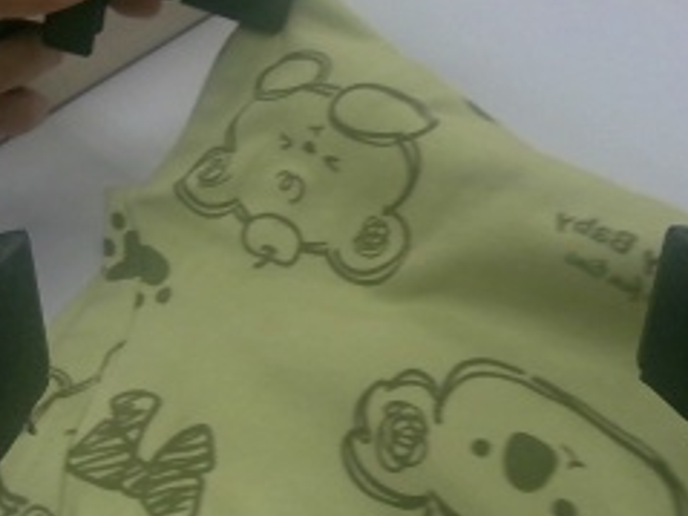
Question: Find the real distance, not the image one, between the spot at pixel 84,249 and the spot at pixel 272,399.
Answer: I get 5.0 in.

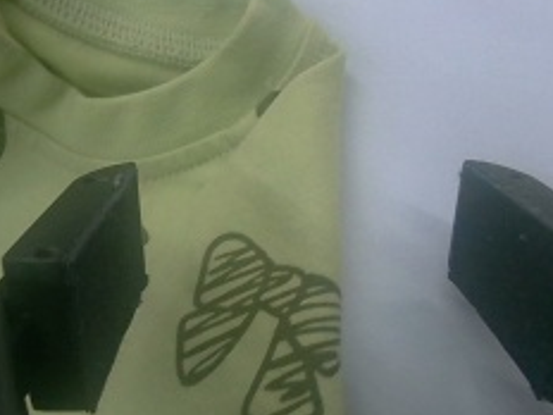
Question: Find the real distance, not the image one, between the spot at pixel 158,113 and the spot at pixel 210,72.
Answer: I get 0.6 in.

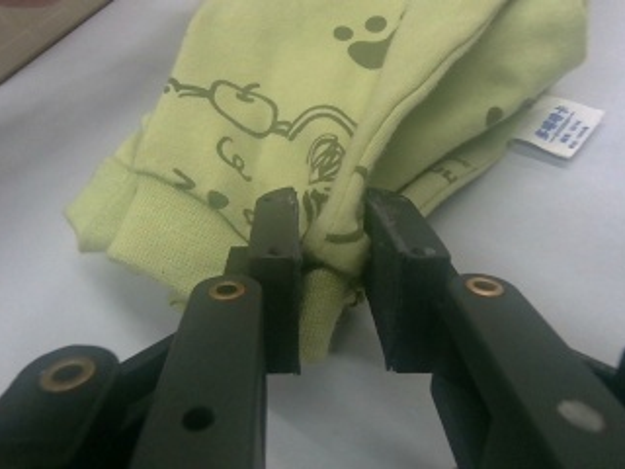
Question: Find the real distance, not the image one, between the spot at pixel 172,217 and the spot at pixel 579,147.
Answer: I get 5.1 in.

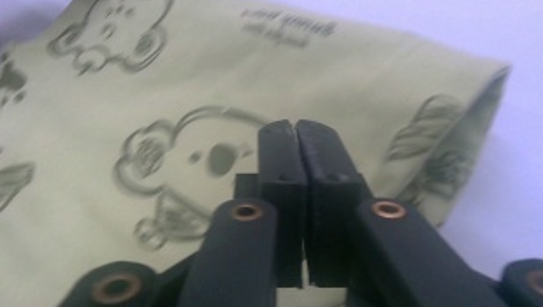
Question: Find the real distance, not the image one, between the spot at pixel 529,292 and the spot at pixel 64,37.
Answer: I get 10.6 in.

